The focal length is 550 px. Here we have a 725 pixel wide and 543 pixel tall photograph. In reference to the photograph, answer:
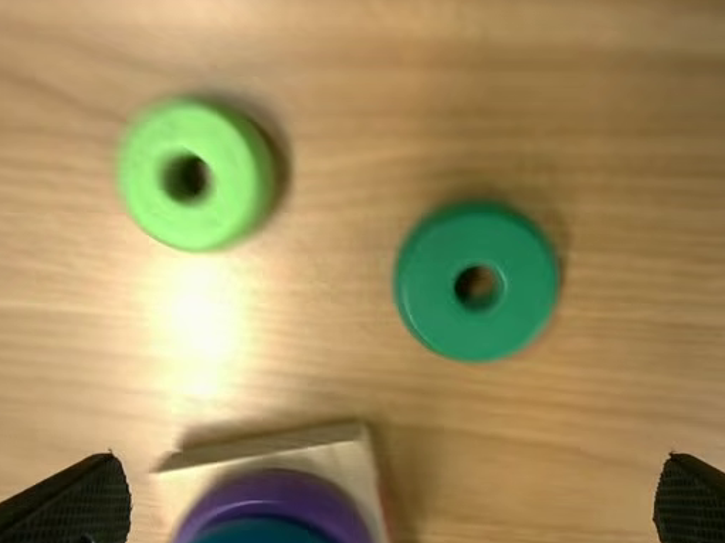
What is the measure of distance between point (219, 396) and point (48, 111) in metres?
0.123

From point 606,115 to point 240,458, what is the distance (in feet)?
0.594

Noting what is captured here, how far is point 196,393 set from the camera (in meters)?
0.223

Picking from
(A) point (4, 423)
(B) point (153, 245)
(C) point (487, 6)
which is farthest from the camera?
(A) point (4, 423)

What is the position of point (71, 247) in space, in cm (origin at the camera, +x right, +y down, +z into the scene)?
(-11.1, -0.9, 21.5)

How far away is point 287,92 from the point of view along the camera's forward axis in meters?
0.196

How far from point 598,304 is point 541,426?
0.053m

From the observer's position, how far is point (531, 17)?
183mm

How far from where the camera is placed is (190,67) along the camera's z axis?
197 millimetres

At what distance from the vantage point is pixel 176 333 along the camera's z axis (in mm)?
218

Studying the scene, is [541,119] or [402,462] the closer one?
[541,119]

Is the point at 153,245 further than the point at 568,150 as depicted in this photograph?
Yes

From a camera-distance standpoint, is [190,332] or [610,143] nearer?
[610,143]

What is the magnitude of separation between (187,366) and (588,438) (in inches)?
6.36

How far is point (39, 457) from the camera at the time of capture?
0.774 ft

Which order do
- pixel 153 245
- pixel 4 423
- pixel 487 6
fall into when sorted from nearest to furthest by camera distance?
1. pixel 487 6
2. pixel 153 245
3. pixel 4 423

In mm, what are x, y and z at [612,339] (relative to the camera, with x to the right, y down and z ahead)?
(95, 26, 204)

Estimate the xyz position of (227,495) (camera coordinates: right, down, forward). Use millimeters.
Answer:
(-47, 78, 191)

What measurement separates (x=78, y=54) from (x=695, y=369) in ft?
0.837

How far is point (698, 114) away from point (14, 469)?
304 mm

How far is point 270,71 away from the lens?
7.66 inches

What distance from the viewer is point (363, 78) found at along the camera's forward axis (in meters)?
0.192

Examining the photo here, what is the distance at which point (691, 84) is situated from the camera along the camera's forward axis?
0.600 ft
